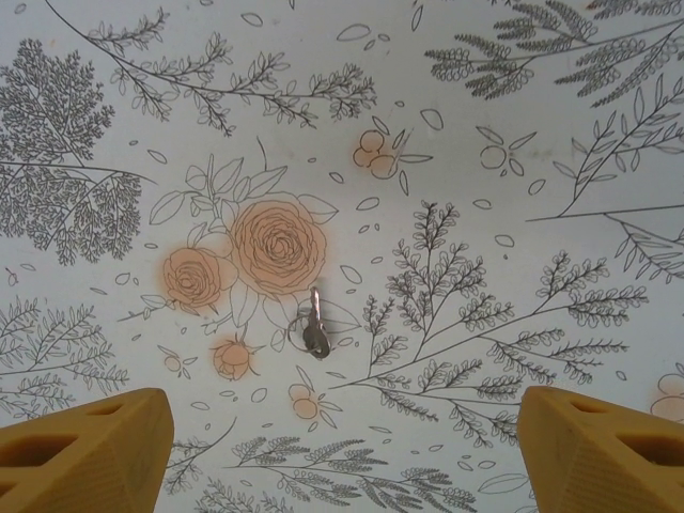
In camera coordinates, the key at (314, 331) has a depth of 167 millimetres.
From the lens, the spot at pixel (384, 26) is about 137 millimetres away.
As far as I can tell, the spot at pixel (241, 326) is 178 millimetres from the camera.
Along the camera's viewing axis, the spot at pixel (612, 294) is 145 millimetres out.
